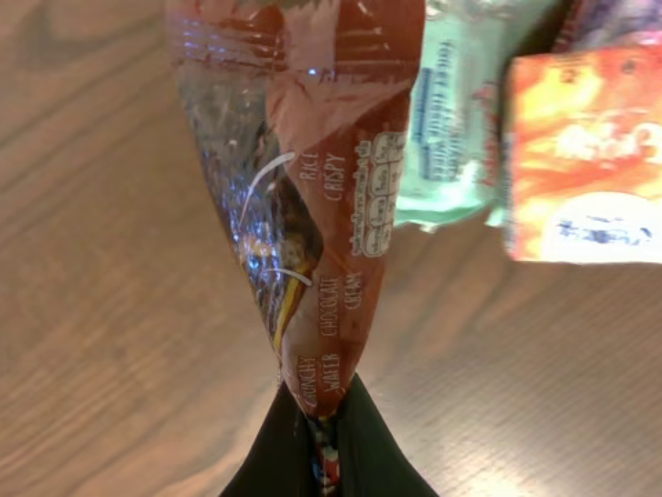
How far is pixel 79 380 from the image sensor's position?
0.27 metres

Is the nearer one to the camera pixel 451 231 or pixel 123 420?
pixel 451 231

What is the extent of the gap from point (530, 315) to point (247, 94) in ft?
0.72

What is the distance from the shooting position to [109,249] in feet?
0.84

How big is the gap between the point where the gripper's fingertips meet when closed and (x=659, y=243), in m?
0.13

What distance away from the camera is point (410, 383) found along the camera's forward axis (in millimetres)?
253

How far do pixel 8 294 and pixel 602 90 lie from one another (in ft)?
1.05

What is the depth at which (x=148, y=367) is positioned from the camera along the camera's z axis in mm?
263

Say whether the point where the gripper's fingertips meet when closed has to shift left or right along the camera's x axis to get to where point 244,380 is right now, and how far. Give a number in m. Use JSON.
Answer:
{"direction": "left", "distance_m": 0.046}

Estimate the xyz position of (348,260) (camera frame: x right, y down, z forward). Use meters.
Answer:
(0.003, 0.002, 0.070)

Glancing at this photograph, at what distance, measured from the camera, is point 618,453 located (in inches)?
9.77

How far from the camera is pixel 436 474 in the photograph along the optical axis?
0.26m

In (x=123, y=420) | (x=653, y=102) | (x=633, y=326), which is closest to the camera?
(x=653, y=102)

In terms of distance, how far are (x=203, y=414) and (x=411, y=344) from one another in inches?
5.11

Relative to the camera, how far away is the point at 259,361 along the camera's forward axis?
25.8 cm

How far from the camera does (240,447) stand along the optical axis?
0.26m

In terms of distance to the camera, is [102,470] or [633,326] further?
[102,470]

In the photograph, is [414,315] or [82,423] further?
[82,423]

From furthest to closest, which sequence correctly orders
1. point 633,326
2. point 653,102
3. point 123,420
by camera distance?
point 123,420 → point 633,326 → point 653,102

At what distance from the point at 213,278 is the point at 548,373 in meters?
0.19

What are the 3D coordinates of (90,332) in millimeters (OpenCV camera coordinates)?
(-145, 50, 263)

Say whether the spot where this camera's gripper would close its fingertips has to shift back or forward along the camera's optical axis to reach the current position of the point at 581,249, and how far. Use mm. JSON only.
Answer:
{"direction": "forward", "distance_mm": 63}

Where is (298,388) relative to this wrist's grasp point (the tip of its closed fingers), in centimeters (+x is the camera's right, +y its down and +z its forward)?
(-0.1, -1.1, -2.1)

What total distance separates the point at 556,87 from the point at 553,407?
17.6 centimetres

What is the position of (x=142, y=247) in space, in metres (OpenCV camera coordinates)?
(-0.110, 0.000, 0.256)

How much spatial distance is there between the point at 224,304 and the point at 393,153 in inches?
8.11

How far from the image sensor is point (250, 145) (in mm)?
74
